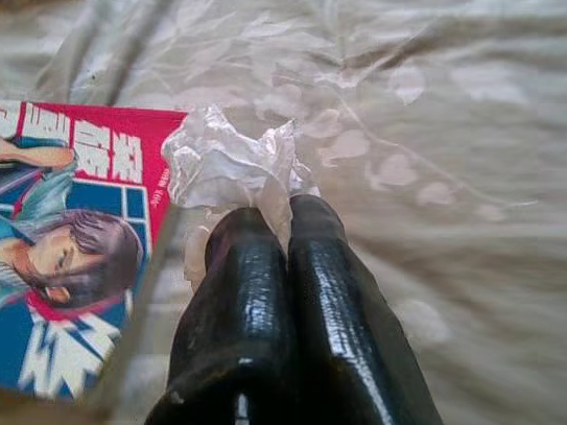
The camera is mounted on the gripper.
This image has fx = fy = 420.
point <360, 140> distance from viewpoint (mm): 229
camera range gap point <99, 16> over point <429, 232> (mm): 113
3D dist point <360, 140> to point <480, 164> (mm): 61
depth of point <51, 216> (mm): 193
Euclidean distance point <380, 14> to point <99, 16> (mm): 202
